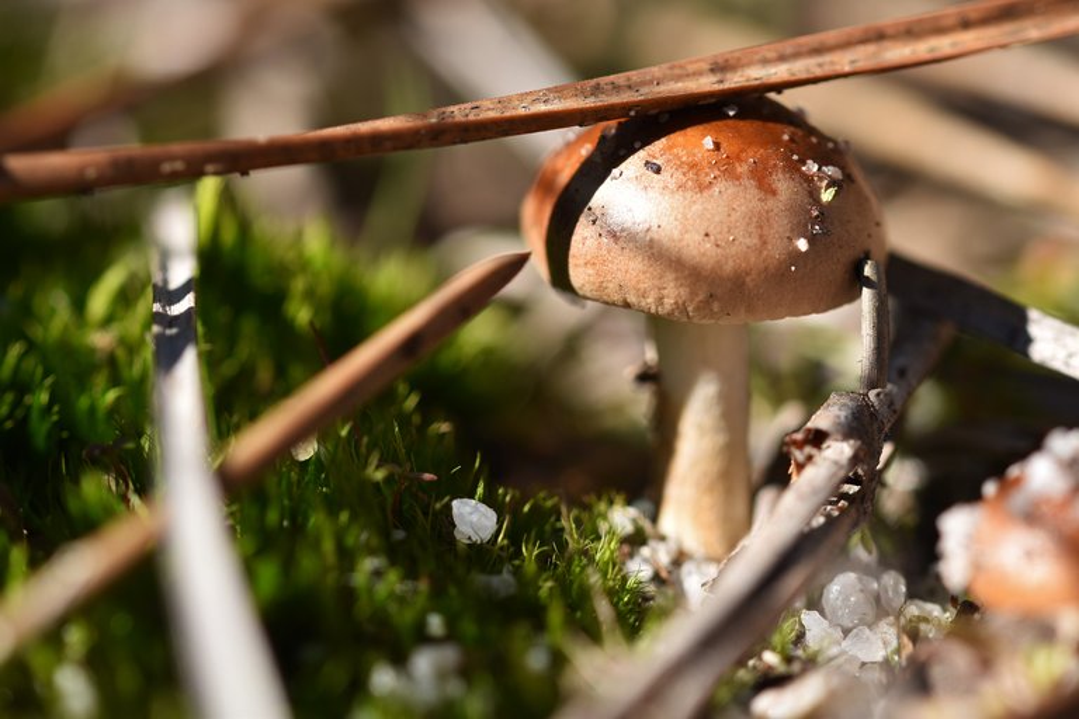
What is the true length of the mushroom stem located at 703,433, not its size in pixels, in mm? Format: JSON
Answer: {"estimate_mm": 11}
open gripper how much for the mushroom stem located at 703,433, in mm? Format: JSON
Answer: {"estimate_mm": 4}
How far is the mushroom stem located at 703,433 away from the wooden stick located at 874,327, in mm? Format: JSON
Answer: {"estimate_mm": 13}
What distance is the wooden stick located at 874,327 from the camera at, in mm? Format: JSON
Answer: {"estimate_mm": 63}
